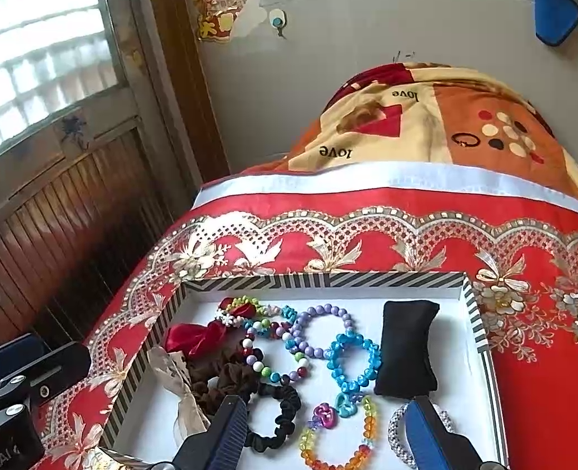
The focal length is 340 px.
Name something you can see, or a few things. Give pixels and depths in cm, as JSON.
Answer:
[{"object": "tray", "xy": [479, 334], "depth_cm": 25.9}]

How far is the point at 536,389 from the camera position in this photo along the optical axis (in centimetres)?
22.3

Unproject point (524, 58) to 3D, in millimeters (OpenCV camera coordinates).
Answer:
(479, -427, 548)

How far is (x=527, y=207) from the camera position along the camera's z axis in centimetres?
39.6

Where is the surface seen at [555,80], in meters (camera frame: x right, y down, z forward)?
(0.560, -0.394, 0.539)

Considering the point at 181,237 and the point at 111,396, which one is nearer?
the point at 111,396

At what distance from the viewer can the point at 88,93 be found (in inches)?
21.73

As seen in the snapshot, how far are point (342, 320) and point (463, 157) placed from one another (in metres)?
0.329

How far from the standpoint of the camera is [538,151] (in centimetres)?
48.2

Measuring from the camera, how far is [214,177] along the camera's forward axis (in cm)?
90.7

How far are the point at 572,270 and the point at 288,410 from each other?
1.282ft

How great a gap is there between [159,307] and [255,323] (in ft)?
0.582

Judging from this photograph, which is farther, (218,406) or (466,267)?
(466,267)

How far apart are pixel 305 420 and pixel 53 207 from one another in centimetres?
53.5

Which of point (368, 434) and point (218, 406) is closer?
point (368, 434)

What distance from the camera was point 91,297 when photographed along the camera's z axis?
0.568 meters

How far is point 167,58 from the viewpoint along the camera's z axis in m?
0.711

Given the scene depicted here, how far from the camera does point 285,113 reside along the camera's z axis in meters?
0.825
